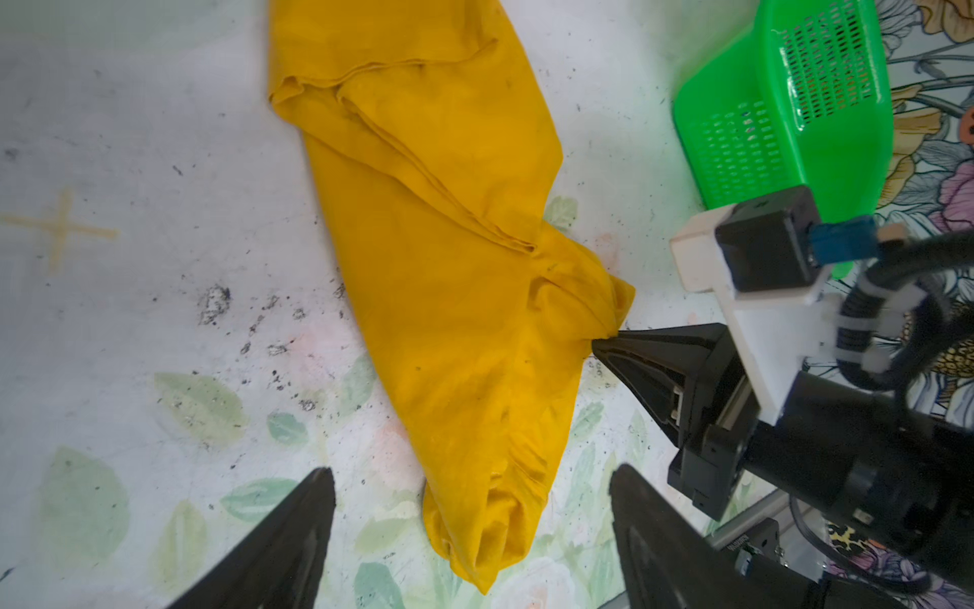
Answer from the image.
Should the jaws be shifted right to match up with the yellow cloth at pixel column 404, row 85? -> no
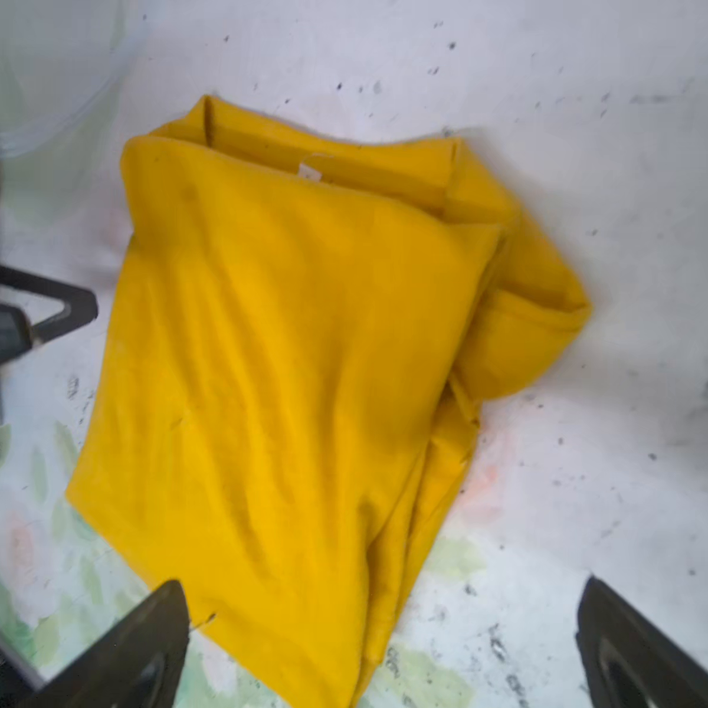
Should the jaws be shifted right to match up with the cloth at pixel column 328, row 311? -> no
